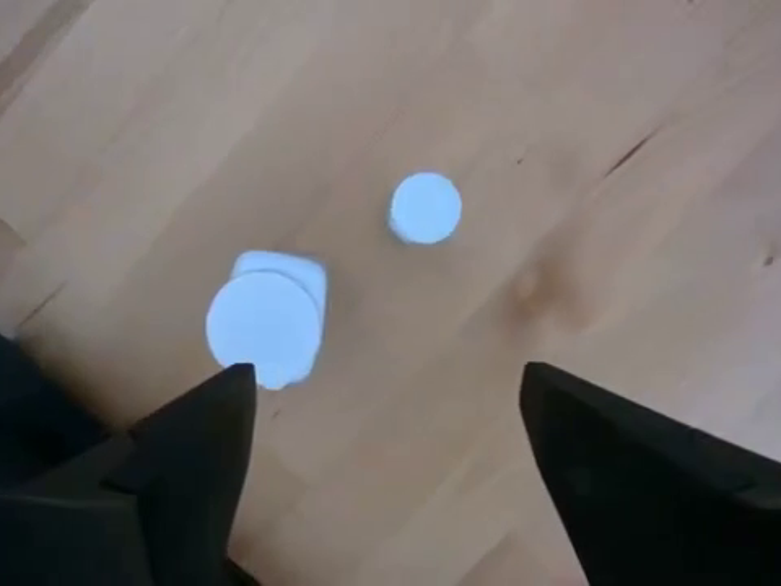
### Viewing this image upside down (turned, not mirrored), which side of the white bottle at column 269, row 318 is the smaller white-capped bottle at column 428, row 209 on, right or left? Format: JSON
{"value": "left"}

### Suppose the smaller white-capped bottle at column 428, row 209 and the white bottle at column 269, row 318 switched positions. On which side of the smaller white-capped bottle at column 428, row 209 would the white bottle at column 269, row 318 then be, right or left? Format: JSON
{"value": "right"}

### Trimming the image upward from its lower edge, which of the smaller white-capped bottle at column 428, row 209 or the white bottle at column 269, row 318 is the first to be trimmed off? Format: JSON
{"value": "the white bottle"}

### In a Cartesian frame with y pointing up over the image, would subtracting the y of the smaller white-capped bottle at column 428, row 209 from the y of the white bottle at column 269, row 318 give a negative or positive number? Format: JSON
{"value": "negative"}

